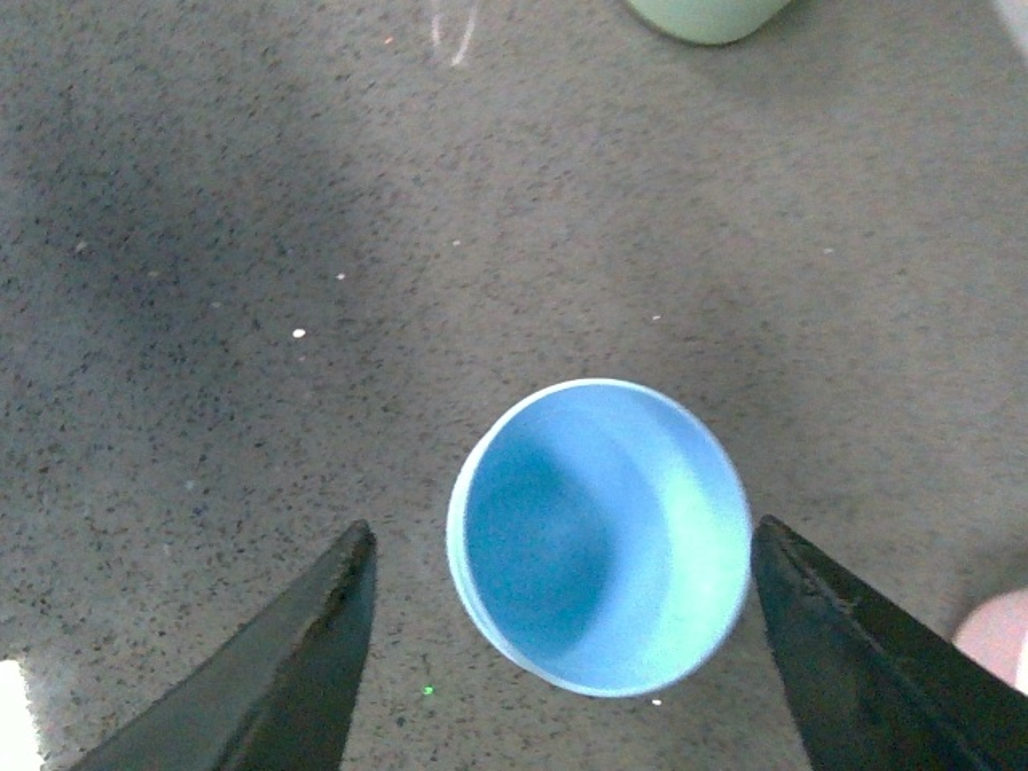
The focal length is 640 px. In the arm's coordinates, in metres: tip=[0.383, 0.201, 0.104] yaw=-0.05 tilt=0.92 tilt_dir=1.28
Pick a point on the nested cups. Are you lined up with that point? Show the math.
Nested cups: at (598, 534)
Spot straight below the gripper: (456, 573)
Offset right in the picture: about 0.064 m
Offset up in the picture: about 0.020 m
Picture right, in the arm's axes = (cos(yaw), sin(yaw)) = (cos(-0.05), sin(-0.05)) = (0.999, -0.050)
Picture up, in the arm's axes = (-sin(yaw), cos(yaw)) = (0.050, 0.999)
Move = offset right * picture right + offset up * picture up = 0.064 * (0.999, -0.050) + 0.020 * (0.050, 0.999) = (0.065, 0.017) m
Goal = tip + move = (0.383, 0.201) + (0.065, 0.017) = (0.448, 0.218) m
Distance to move = sqrt(0.065^2 + 0.017^2) = 0.067 m
Lined up (within 0.02 m)? 0.067 >= 0.02, so no
